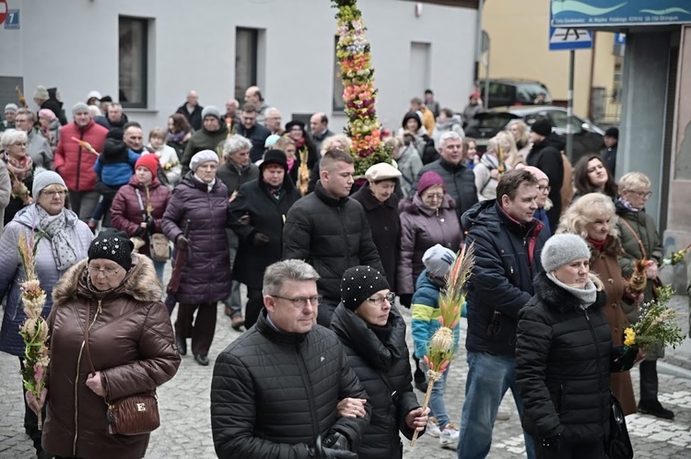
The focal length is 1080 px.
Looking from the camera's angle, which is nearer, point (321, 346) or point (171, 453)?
point (321, 346)

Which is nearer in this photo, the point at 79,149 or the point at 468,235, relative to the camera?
the point at 468,235

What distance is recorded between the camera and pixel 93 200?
545 inches

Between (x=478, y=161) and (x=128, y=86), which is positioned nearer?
(x=478, y=161)

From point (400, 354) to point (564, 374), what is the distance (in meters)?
1.03

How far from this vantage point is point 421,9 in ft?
94.9

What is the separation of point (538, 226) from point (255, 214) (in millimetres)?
3602

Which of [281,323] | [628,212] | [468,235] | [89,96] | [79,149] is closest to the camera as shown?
[281,323]

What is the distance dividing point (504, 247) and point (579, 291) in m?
0.93

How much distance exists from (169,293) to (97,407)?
4.49m

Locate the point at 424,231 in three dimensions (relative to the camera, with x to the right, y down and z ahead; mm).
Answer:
(679, 20, 9266)

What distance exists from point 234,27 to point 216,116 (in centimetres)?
1097

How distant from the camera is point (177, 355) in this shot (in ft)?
19.1

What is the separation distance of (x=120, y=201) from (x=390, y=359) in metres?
6.13

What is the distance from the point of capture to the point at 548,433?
568 centimetres

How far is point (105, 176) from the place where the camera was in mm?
12547

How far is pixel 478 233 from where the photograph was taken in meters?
6.61

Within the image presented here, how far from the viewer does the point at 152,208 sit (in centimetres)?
1077

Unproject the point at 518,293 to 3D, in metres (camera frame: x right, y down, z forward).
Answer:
(1.04, 0.39, 6.47)

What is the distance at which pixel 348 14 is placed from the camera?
10164 millimetres

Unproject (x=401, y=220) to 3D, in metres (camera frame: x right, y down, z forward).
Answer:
(0.48, -0.08, 9.34)

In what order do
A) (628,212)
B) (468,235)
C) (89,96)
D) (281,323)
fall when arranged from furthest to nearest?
(89,96), (628,212), (468,235), (281,323)

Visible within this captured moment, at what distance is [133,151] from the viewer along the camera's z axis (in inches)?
498
